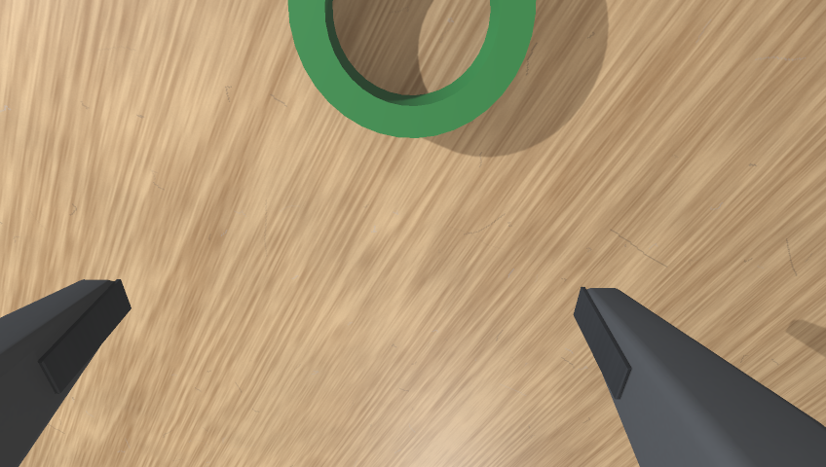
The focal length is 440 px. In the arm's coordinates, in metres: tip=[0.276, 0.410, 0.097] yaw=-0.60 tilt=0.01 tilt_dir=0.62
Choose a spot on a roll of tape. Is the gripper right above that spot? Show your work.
Roll of tape: pixel (418, 108)
Spot straight below the gripper: (382, 124)
Gap right in the image ≈ 0.017 m
Gap up in the image ≈ 0.008 m
Image right, in the arm's axes = (cos(yaw), sin(yaw)) = (cos(-0.60), sin(-0.60)) = (0.825, -0.565)
Image up, in the arm's axes = (-sin(yaw), cos(yaw)) = (0.565, 0.825)
Move = gap right × image right + gap up × image up = 0.017 × (0.825, -0.565) + 0.008 × (0.565, 0.825) = (0.019, -0.003) m
Target = tip + move = (0.276, 0.410) + (0.019, -0.003) = (0.295, 0.407) m
Length of the move = √(0.019² + (-0.003)²) = 0.019 m
Lined up (within 0.02 m)? 0.019 < 0.02, so yes
